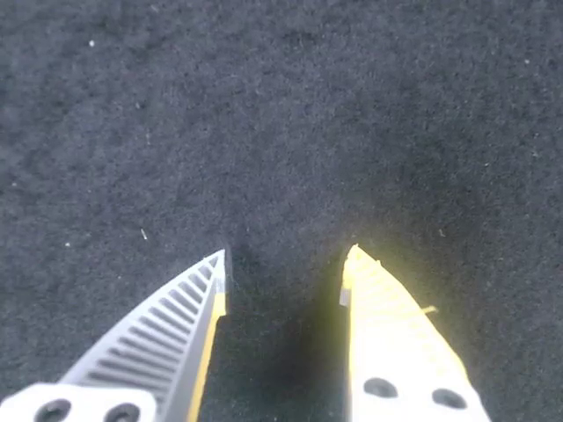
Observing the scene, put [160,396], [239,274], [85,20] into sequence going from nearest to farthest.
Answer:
[160,396] → [85,20] → [239,274]

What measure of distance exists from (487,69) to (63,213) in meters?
0.131

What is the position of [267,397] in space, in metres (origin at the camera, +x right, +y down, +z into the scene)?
(-0.001, 0.063, 0.132)

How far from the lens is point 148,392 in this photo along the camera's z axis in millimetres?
68

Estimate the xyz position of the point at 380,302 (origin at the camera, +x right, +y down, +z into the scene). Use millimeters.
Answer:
(26, 24, 97)

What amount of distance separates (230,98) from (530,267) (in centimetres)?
11.6

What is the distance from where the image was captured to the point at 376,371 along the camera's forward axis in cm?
7.6

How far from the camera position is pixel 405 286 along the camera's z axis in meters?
0.132

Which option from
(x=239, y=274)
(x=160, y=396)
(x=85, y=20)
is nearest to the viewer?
(x=160, y=396)

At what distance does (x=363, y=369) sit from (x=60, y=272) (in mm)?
88

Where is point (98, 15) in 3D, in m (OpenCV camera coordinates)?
(-0.044, -0.048, 0.102)

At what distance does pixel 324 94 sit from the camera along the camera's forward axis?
0.378ft

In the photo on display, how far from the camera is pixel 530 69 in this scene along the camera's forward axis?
124 millimetres

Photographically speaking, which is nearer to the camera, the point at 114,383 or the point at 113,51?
the point at 114,383

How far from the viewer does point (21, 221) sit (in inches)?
4.39

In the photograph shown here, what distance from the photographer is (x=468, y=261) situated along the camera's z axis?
0.440ft

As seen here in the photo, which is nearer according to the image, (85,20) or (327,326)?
(85,20)

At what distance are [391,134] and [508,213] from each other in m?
0.050

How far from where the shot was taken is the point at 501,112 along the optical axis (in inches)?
4.94

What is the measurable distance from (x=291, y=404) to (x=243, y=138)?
89 millimetres

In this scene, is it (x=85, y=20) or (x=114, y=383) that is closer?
(x=114, y=383)

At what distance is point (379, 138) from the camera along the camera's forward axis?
4.76 inches

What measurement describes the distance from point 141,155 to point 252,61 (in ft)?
0.132
